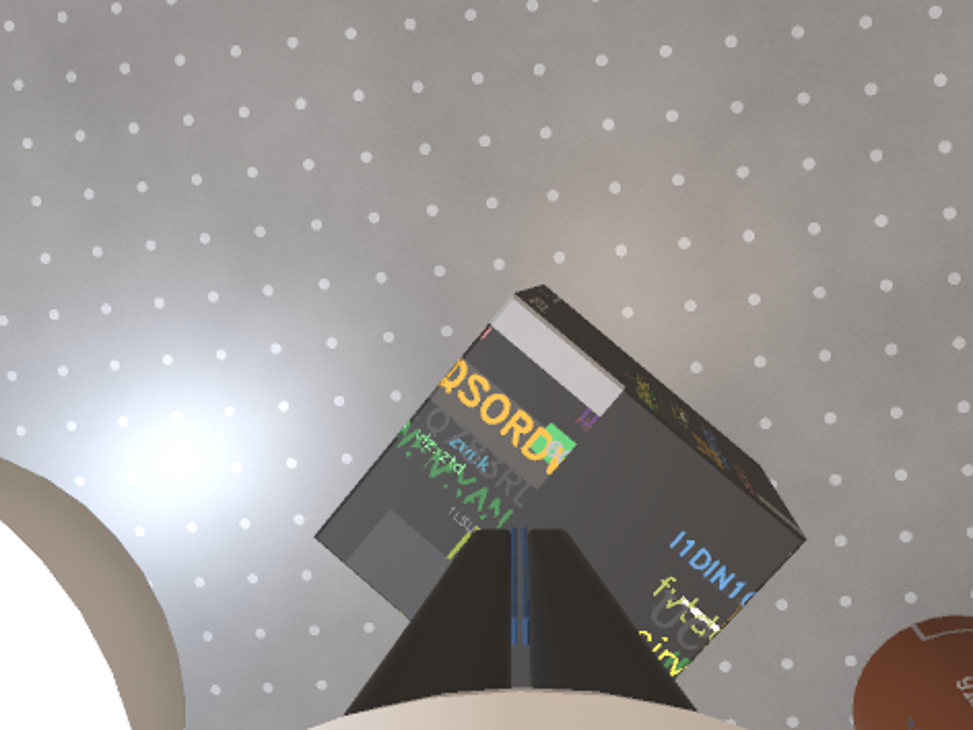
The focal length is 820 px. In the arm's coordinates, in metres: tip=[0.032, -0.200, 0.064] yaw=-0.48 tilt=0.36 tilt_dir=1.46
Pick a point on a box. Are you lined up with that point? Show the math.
Box: pixel (574, 473)
Going straight down, the gripper lands at: (542, 481)
Gap right in the picture: about 0.006 m
Gap up in the picture: about 0.002 m
Picture right, in the arm's axes = (cos(yaw), sin(yaw)) = (cos(-0.48), sin(-0.48)) = (0.887, -0.462)
Picture up, in the arm's axes = (-sin(yaw), cos(yaw)) = (0.462, 0.887)
Move = gap right * picture right + gap up * picture up = 0.006 * (0.887, -0.462) + 0.002 * (0.462, 0.887) = (0.006, -0.001) m
Target = tip + move = (0.032, -0.200) + (0.006, -0.001) = (0.038, -0.201) m
Distance to move = sqrt(0.006^2 + (-0.001)^2) = 0.006 m
Lined up (within 0.02 m)? 0.006 < 0.02, so yes
